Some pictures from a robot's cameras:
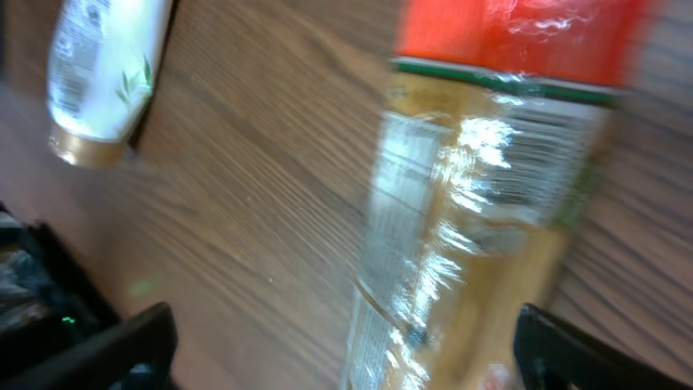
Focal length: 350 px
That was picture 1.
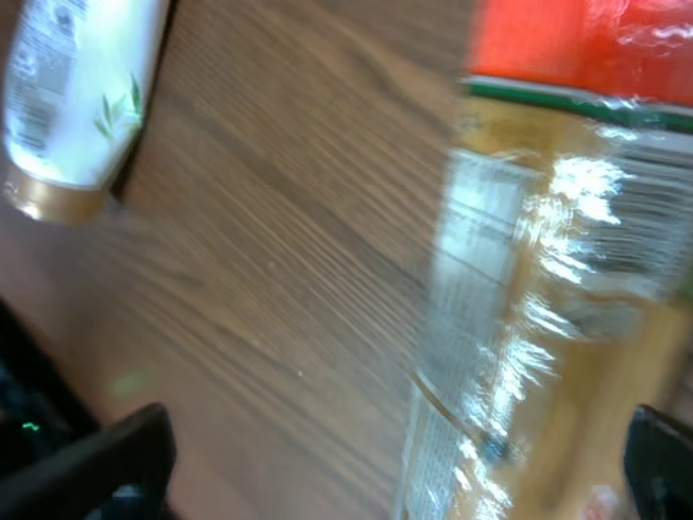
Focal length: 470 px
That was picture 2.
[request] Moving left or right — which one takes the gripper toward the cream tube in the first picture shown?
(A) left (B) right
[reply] A
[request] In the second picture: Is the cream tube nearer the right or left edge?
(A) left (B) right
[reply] A
